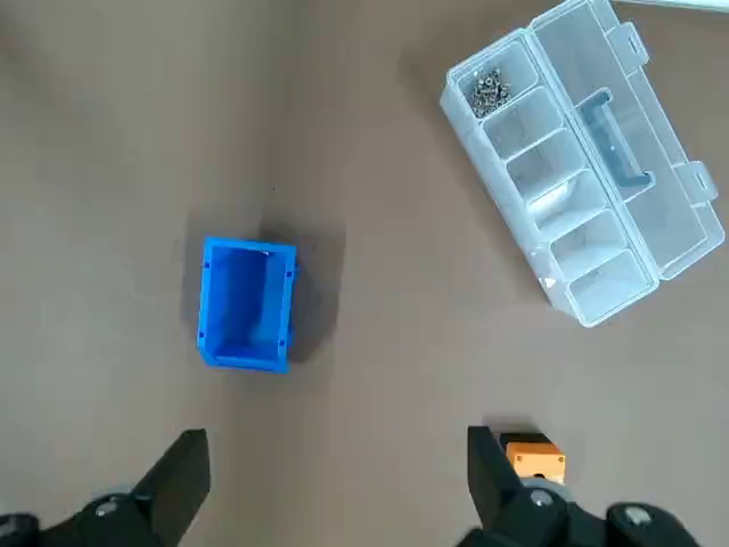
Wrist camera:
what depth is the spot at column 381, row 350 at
643 mm.
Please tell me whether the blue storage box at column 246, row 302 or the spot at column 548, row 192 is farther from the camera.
The blue storage box at column 246, row 302.
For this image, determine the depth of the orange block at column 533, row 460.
602 mm.
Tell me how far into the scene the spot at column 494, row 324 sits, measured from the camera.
642 mm.
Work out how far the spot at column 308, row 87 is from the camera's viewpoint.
606 mm.
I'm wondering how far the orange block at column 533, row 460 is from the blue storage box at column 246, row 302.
456 mm.
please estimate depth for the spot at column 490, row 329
643 mm.
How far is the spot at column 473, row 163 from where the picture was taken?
616 mm.
